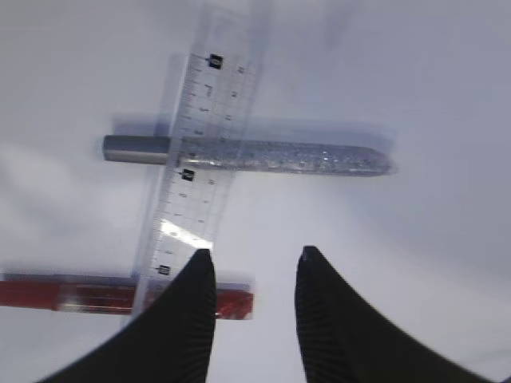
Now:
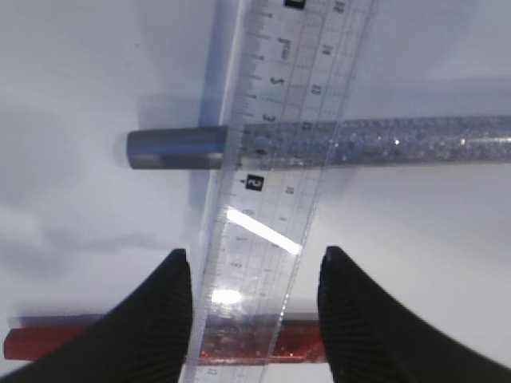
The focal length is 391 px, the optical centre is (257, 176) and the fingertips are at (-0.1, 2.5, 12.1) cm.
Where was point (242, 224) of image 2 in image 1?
[178, 204]
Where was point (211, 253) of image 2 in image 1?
[156, 224]
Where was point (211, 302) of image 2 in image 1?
[155, 263]
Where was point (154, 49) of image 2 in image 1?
[127, 80]
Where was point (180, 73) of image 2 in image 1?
[143, 98]
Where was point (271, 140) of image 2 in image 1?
[200, 147]
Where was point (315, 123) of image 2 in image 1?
[228, 138]
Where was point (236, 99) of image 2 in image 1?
[178, 119]
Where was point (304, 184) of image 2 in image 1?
[221, 178]
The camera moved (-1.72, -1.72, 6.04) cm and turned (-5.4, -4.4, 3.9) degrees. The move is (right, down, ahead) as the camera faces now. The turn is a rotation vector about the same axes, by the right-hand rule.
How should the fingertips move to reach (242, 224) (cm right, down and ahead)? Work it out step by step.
In image 1: (178, 204)
Lens distortion: small
Corrected for the turn = (178, 204) rotated by (5.4, 4.4, -3.9) degrees = (210, 171)
Parallax in y = 171 − 224 = -53 px
Pixels from centre = 171 − 176 = -5 px
Depth = (focal length × move down − pixels from centre × move ahead) / parallax = (391 × (-1.72) − (-5) × 6.04) / (-53) = (-672.52 − (-30.2)) / (-53) = -642.32 / (-53) = 12.1 cm
Right of the camera = (x − centre x) × depth / focal length = (242 − 257) × 12.1 / 391 = -0.5 cm
Down from the camera = (y − centre y) × depth / focal length = (224 − 176) × 12.1 / 391 = 1.5 cm
Offset = (right, down, depth) − fingertips = (-0.5, 1.5, 12.1) − (-0.1, 2.5, 12.1) = (-0.4, -1.0, 0.0) cm
Between the fingers? yes
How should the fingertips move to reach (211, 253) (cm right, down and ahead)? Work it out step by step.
In image 1: (156, 224)
Lens distortion: small
Corrected for the turn = (156, 224) rotated by (5.4, 4.4, -3.9) degrees = (190, 192)
Parallax in y = 192 − 253 = -61 px
Pixels from centre = 192 − 176 = 16 px
Depth = (focal length × move down − pixels from centre × move ahead) / parallax = (391 × (-1.72) − 16 × 6.04) / (-61) = (-672.52 − 96.64) / (-61) = -769.16 / (-61) = 12.6 cm
Right of the camera = (x − centre x) × depth / focal length = (211 − 257) × 12.6 / 391 = -1.5 cm
Down from the camera = (y − centre y) × depth / focal length = (253 − 176) × 12.6 / 391 = 2.5 cm
Offset = (right, down, depth) − fingertips = (-1.5, 2.5, 12.6) − (-0.1, 2.5, 12.1) = (-1.4, 0.0, 0.5) cm
Between the fingers? maybe
